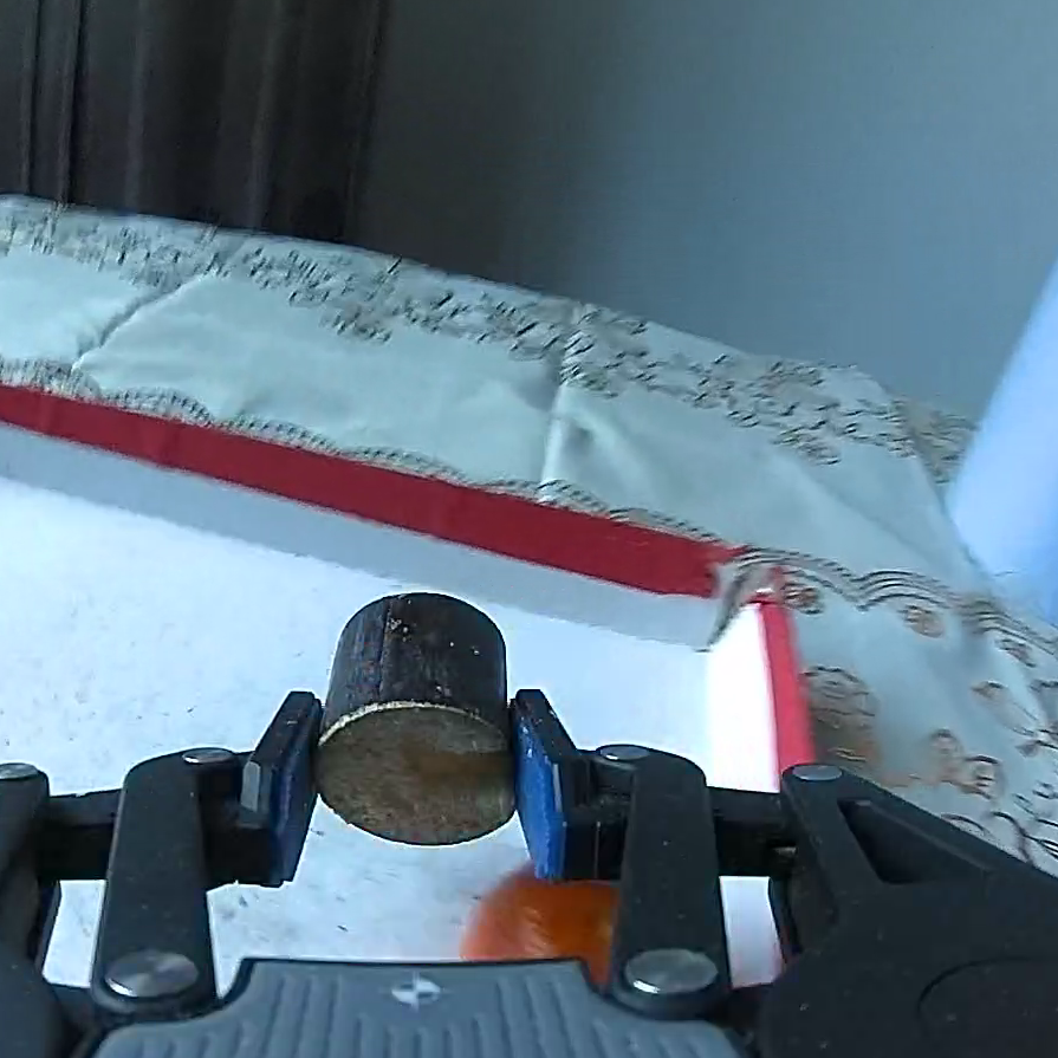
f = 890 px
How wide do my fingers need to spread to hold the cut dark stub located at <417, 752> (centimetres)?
~2.5 cm
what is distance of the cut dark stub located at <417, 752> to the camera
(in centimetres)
~12.3 cm
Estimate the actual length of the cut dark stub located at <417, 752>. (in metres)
~0.039 m
